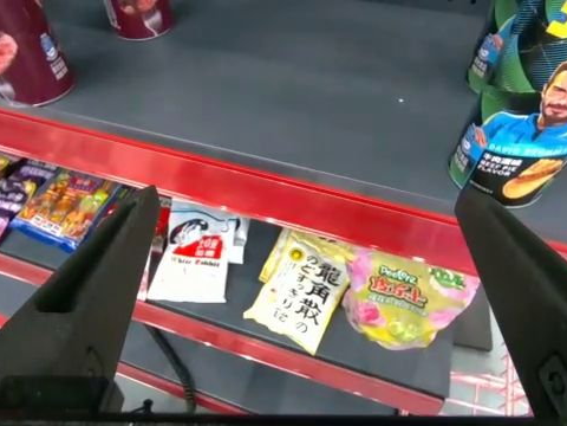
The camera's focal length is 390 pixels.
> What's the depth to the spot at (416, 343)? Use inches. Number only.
23.9
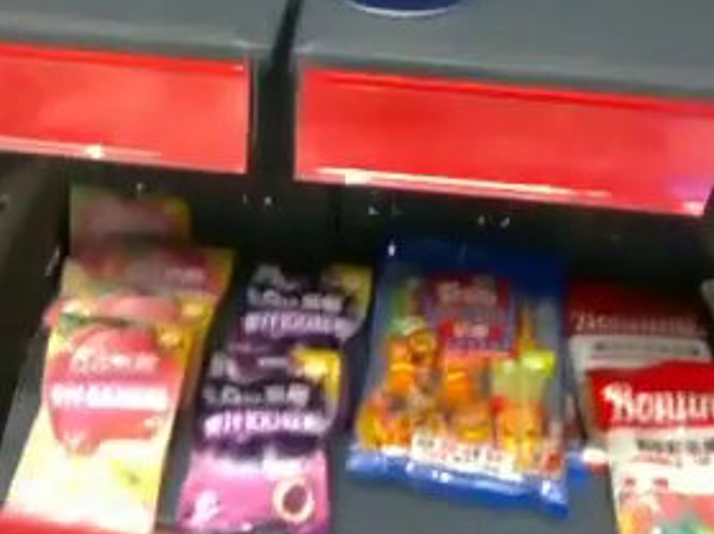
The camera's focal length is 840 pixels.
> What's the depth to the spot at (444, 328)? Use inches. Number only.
27.0
